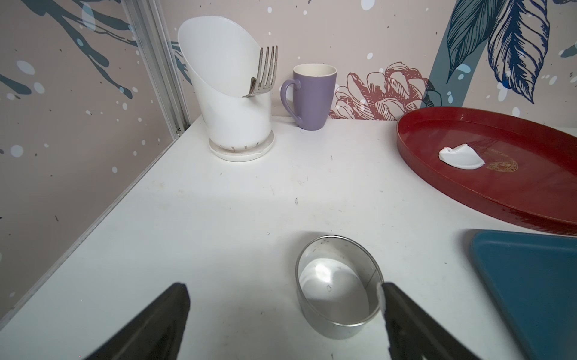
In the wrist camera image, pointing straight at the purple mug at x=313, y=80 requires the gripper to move up.
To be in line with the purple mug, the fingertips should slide 5cm right.
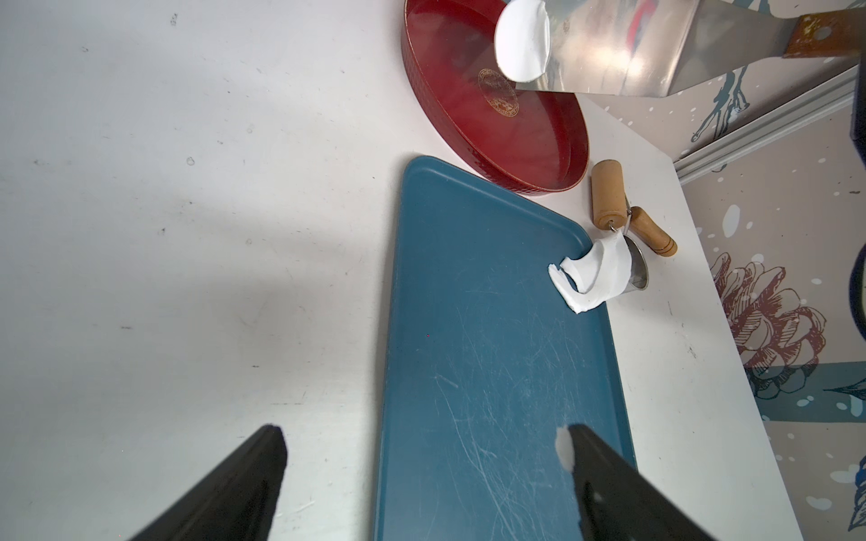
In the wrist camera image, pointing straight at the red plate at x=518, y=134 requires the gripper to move up.
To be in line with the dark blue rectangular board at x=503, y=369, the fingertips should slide 6cm right.
